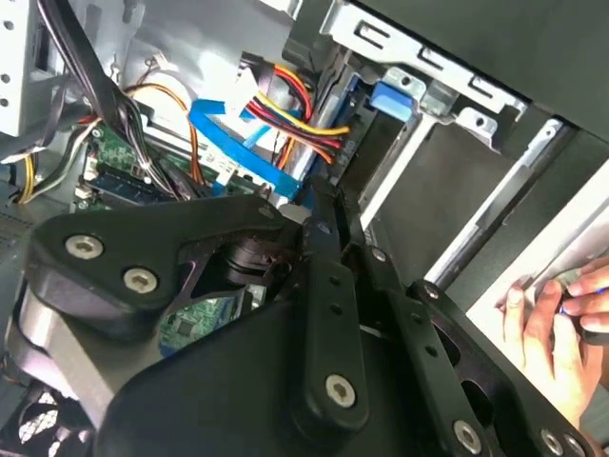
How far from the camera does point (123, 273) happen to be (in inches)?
2.69

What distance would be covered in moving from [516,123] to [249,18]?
21.1cm

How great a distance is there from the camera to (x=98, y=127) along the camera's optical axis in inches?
11.79

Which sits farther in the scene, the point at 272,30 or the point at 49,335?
the point at 272,30

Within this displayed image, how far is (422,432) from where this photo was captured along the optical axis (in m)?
0.067

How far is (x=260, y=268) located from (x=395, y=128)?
0.296 ft

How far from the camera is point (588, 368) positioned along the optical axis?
0.367 meters

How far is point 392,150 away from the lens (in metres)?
0.168

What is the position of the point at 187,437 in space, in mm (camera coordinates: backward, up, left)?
(-53, -30, 16)

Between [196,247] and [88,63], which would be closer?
[196,247]

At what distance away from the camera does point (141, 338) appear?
0.068 meters

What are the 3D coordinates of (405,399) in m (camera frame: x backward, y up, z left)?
(-0.075, -0.034, -0.021)

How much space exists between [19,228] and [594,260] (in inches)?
20.50

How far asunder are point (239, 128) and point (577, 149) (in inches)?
9.46

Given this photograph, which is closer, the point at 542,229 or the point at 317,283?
the point at 317,283

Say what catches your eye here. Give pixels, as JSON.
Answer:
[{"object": "blue cable", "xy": [235, 144]}]

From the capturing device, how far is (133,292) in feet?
0.216

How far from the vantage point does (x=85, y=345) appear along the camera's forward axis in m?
0.063
